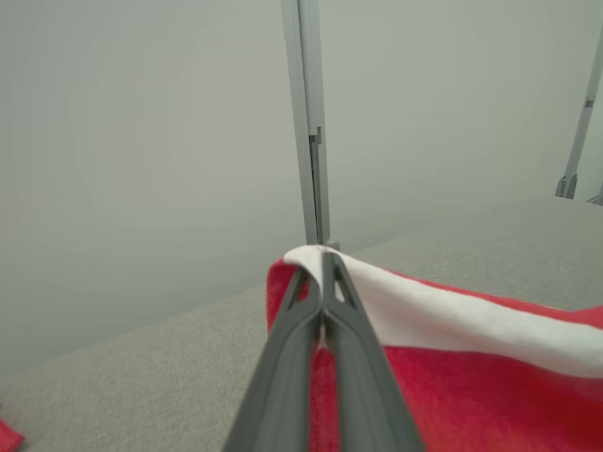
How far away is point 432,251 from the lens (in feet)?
1.403

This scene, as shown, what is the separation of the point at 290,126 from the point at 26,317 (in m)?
0.569

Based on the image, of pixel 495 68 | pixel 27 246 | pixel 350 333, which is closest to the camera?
pixel 350 333

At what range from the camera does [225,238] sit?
62.9cm

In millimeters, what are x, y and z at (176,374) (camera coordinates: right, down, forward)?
(-108, 130, 269)

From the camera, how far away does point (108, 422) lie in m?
0.231

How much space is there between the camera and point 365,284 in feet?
0.361

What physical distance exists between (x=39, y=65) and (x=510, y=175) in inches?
44.60

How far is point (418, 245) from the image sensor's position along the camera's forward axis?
45.2cm

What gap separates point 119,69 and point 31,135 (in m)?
0.157

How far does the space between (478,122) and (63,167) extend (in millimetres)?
915

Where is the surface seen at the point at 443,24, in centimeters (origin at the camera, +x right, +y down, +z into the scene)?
(31.5, -45.1, 66.4)

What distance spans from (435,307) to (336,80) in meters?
0.607

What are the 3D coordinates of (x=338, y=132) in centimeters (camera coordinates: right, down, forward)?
(8.0, -20.1, 66.1)

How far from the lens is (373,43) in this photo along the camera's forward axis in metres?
0.624

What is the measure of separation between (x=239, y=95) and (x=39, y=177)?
13.06 inches

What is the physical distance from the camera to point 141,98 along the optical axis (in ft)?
1.647

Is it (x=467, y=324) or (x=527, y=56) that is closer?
(x=467, y=324)

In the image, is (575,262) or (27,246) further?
(27,246)

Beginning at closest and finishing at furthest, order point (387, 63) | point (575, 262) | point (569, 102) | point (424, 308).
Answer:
point (424, 308)
point (575, 262)
point (387, 63)
point (569, 102)

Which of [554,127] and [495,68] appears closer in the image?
[495,68]

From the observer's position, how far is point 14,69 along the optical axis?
431 millimetres

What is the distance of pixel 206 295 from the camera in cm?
64.9
